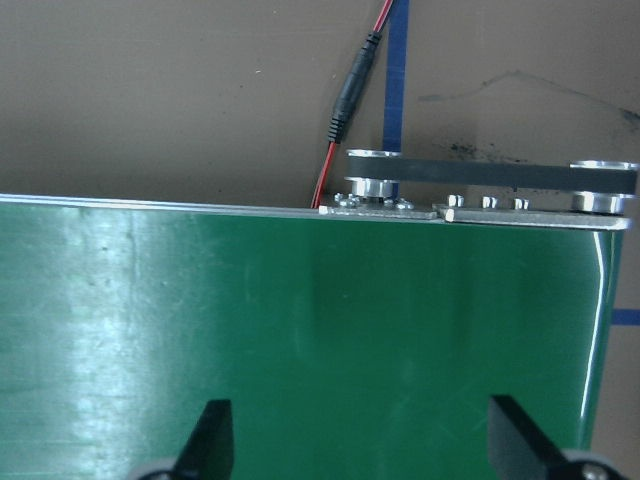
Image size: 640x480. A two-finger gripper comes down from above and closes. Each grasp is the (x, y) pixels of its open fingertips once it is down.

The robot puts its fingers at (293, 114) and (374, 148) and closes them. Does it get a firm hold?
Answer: Yes

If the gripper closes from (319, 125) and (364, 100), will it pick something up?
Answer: No

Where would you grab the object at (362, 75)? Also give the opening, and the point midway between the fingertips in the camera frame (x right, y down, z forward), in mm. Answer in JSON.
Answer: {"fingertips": [[311, 106], [368, 129]], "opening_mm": 33, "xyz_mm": [9, -66, 251]}

